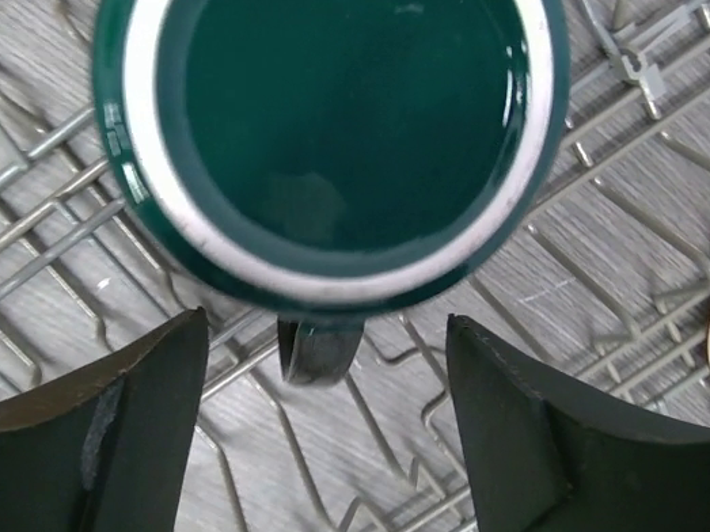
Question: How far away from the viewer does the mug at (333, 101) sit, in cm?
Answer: 8.5cm

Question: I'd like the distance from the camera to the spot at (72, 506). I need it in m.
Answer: 0.070m

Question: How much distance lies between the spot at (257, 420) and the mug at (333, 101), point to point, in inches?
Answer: 6.0in

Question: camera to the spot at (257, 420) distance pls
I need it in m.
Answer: 0.206m

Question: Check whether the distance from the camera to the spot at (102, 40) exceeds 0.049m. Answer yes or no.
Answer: yes

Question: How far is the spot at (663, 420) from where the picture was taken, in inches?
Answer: 3.0in

